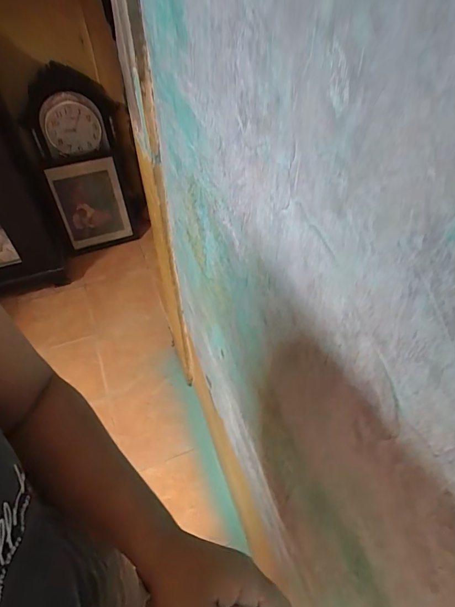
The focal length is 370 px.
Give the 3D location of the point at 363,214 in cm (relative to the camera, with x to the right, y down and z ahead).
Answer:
(6.8, -4.5, 18.6)

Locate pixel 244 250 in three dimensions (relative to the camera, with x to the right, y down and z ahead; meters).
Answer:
(0.017, -0.055, 0.384)

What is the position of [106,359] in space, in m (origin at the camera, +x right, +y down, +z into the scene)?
(-0.495, 0.228, 1.532)

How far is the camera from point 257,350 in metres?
0.432

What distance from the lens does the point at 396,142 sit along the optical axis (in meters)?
0.153

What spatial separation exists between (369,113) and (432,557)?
241 mm

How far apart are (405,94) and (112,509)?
1.155 feet

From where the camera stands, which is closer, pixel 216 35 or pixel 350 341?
pixel 350 341

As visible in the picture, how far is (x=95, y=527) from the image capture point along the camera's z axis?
1.002ft

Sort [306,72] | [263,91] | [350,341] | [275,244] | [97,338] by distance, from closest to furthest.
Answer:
[306,72], [350,341], [263,91], [275,244], [97,338]

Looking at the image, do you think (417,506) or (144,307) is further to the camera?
(144,307)

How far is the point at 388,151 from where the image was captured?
0.518ft

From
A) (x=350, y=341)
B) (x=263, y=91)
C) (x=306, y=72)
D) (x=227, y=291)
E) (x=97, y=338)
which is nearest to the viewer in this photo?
(x=306, y=72)

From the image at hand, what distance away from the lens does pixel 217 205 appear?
1.412ft

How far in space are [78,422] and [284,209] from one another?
287 millimetres

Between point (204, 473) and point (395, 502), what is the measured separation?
1.109 metres

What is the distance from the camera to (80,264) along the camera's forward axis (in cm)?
181.4

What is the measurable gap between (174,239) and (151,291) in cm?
97.7

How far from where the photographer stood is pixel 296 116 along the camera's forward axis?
0.714 feet

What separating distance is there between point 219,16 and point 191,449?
123.4 centimetres

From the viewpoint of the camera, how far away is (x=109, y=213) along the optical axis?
1846mm

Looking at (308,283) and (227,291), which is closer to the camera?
(308,283)

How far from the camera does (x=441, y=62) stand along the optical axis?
0.413 ft
